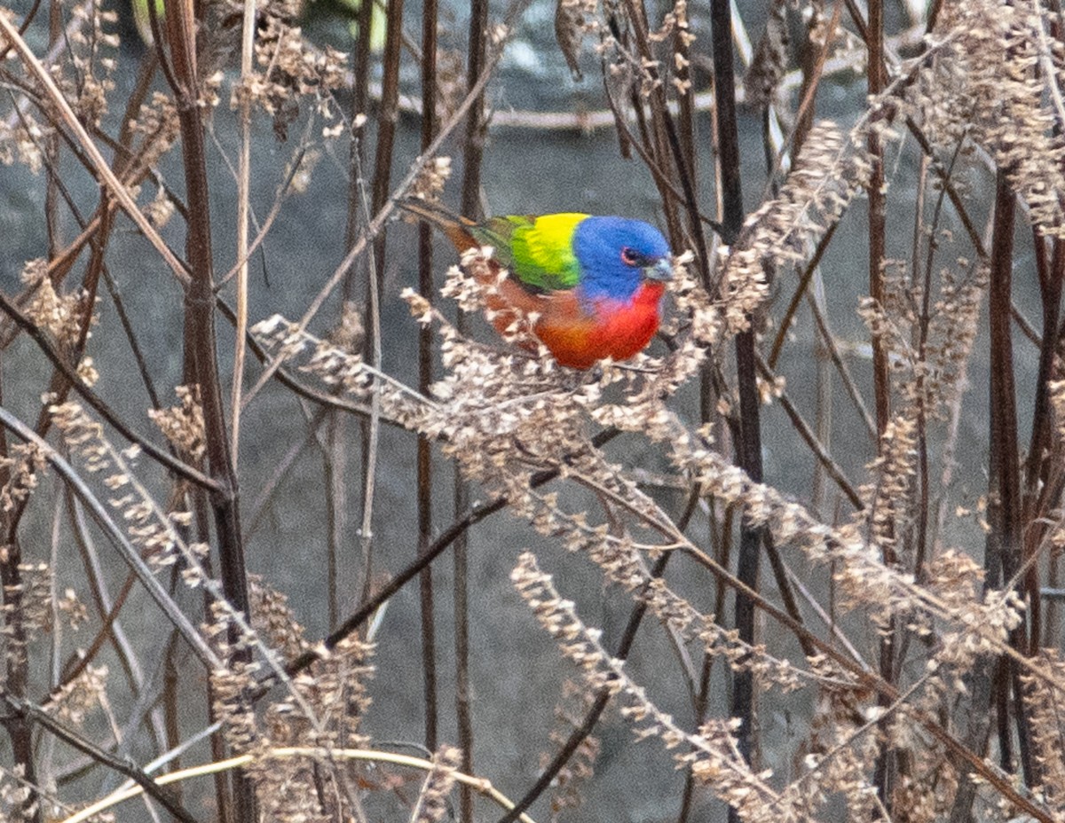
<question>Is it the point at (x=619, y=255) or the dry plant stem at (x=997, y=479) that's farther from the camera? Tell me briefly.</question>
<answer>I think the point at (x=619, y=255).</answer>
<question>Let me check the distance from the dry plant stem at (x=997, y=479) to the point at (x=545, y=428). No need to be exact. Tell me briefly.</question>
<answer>Close to 199 mm.</answer>
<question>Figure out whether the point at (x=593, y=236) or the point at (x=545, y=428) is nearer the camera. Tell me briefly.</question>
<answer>Pretty sure it's the point at (x=545, y=428).</answer>
